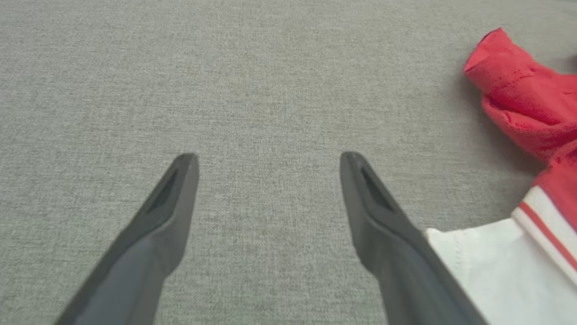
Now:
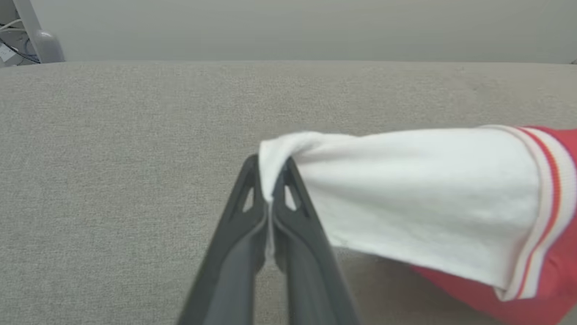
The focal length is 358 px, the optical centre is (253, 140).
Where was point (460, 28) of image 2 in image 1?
out of view
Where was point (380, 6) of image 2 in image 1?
out of view
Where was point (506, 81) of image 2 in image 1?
out of view
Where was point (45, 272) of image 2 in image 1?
out of view
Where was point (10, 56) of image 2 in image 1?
hidden
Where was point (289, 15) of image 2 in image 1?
out of view
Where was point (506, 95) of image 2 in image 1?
out of view
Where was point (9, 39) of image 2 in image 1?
out of view
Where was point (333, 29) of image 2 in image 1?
out of view
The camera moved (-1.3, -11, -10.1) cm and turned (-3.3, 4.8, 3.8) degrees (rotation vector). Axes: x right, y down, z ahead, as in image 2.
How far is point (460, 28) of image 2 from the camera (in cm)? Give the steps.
Match in image 1: out of view, so can't triangulate
Depth ≈ 72.6 cm
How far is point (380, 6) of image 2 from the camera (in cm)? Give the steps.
Match in image 1: out of view, so can't triangulate
Depth ≈ 67.3 cm
